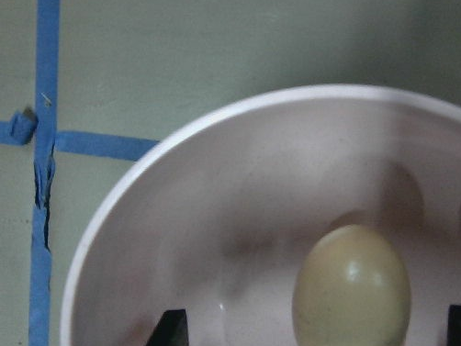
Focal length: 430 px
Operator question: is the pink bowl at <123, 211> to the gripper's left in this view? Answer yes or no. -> Yes.
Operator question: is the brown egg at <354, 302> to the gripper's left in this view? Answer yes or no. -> No.
